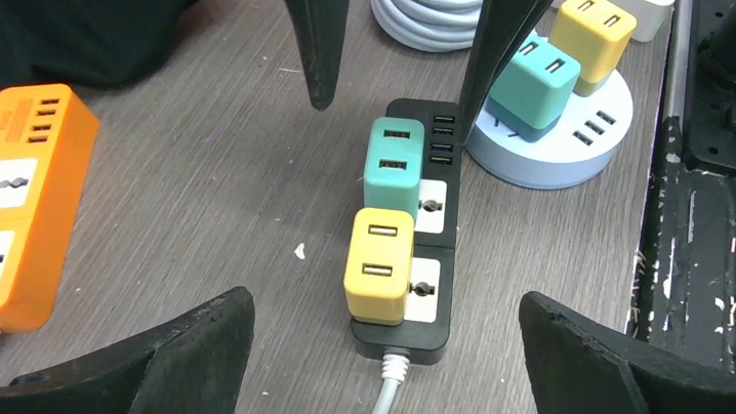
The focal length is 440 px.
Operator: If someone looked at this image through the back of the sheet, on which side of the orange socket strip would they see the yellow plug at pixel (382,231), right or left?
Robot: Left.
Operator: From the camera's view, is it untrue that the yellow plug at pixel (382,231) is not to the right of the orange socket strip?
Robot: Yes.
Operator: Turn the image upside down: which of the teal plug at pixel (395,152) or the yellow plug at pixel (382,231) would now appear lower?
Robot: The teal plug.
